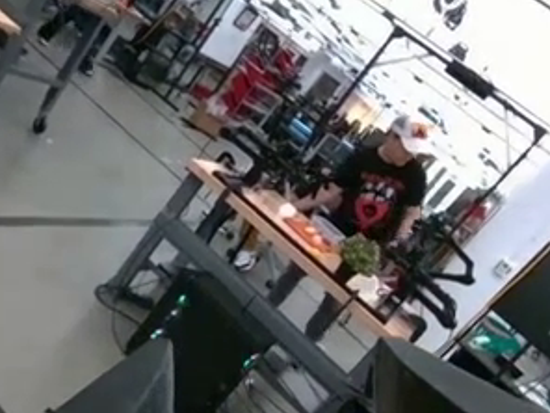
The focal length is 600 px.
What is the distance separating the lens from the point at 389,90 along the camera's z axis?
4045 mm

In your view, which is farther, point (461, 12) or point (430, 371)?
point (461, 12)

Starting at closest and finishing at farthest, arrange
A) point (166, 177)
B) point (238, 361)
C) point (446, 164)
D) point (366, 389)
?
point (366, 389) < point (238, 361) < point (446, 164) < point (166, 177)

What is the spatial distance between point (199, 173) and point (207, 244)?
37.7cm

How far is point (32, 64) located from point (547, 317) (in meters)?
3.83

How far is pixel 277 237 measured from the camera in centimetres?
245.6

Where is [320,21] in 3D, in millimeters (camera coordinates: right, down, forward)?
(319, -1356, 4623)

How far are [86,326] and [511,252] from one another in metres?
2.83

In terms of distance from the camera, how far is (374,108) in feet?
12.95

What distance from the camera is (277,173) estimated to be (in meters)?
3.00

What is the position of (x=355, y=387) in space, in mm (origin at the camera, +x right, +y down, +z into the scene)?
(309, 703, 2314)

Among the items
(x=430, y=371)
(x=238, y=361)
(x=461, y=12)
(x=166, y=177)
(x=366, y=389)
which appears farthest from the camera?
(x=166, y=177)

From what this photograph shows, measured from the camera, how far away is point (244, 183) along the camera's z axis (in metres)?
2.83

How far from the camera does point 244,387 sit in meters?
2.96

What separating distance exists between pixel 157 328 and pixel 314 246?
79.7 centimetres

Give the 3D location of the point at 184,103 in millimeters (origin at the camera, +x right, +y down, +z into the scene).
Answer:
(-816, -910, 5389)

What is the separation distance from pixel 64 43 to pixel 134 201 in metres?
1.76

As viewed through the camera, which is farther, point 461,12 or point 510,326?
point 461,12

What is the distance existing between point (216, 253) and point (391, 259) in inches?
31.11

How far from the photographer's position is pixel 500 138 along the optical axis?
3826 millimetres

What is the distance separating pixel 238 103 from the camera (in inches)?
191.25

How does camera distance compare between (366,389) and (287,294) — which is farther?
(287,294)

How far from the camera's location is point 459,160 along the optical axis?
389.8cm
